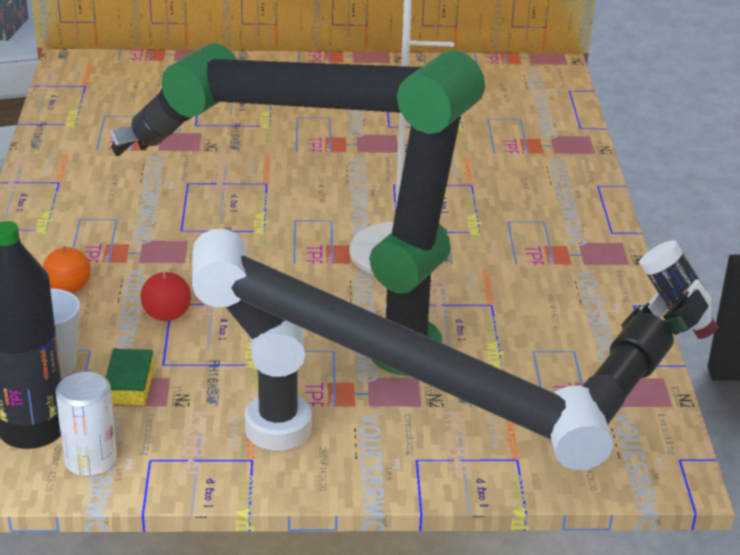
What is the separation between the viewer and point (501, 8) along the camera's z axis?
2847mm

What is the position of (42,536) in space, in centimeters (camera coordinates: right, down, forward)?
(-59.1, 46.8, 268.7)

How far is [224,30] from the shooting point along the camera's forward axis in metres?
2.855

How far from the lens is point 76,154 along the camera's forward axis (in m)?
2.538

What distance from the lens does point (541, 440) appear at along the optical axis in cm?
196.0

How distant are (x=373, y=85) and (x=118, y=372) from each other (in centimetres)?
52.0

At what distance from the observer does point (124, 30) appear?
2.849m

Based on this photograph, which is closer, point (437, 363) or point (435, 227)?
point (437, 363)

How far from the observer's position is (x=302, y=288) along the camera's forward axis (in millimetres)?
1770

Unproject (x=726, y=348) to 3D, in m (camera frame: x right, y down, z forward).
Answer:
(0.731, 0.145, 3.056)

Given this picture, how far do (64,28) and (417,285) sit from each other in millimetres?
1166

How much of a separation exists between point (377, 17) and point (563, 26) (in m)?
0.359

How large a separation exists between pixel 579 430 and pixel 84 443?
2.016ft

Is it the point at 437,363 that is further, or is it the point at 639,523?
the point at 639,523

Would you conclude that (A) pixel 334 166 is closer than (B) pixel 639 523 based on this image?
No

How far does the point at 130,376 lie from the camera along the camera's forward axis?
200.0cm

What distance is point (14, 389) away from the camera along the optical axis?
186.5 centimetres

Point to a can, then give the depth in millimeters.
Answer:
(86, 424), 1829 millimeters
